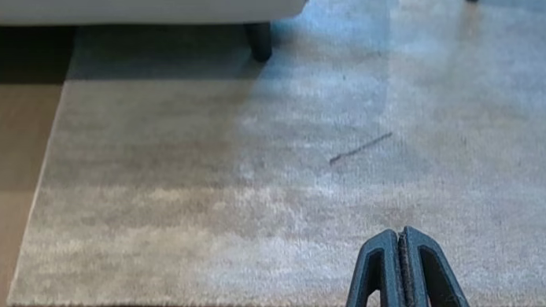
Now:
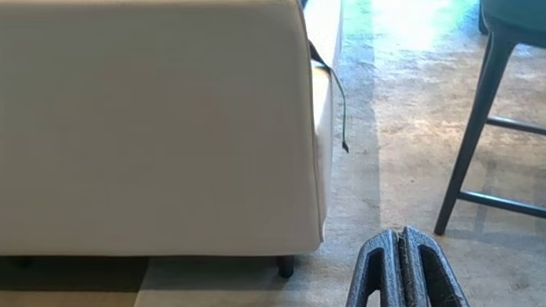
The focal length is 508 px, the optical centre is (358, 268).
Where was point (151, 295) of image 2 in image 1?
[81, 88]
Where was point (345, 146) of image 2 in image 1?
out of view
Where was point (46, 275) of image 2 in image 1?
out of view
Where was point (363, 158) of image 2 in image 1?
out of view
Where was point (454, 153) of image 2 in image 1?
out of view
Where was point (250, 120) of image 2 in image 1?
out of view
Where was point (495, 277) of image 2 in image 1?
out of view
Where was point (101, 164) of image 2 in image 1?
out of view
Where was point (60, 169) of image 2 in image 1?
out of view
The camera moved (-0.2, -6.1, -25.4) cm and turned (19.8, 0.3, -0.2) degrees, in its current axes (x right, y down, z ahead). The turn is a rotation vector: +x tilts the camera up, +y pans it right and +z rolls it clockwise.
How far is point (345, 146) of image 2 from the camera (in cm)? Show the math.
Match in image 1: out of view, so can't triangulate
Depth by eye ≈ 148.8 cm
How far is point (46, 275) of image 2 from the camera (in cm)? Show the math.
Match in image 1: out of view, so can't triangulate
Depth by eye ≈ 121.7 cm
